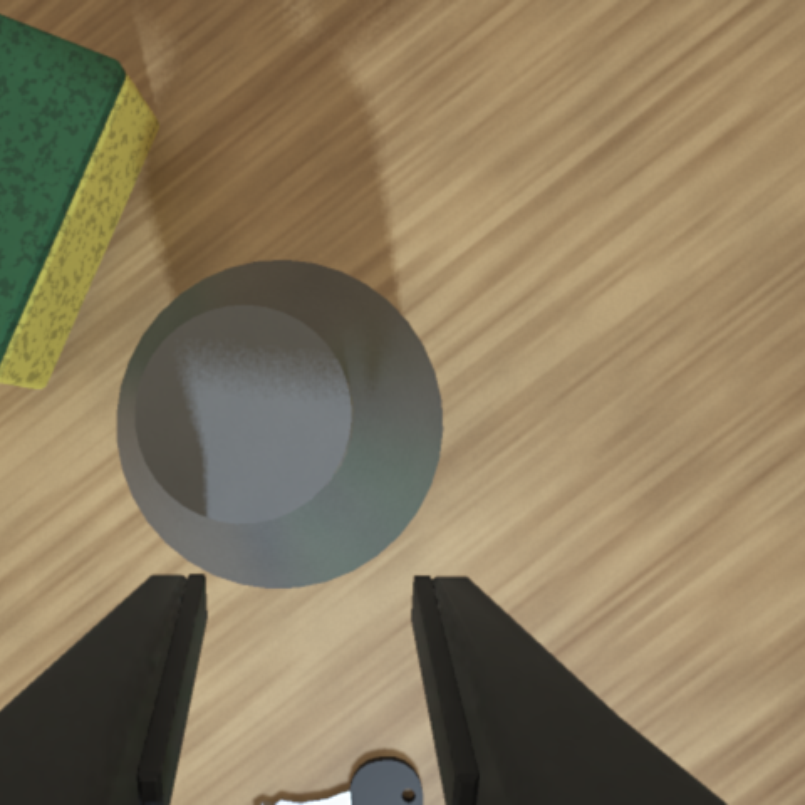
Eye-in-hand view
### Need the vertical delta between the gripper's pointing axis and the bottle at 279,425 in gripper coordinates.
up by 1.4 centimetres

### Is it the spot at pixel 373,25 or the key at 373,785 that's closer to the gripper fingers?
the key at 373,785

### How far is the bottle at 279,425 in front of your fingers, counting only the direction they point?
approximately 1.9 centimetres

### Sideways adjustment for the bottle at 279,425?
left by 0.4 centimetres

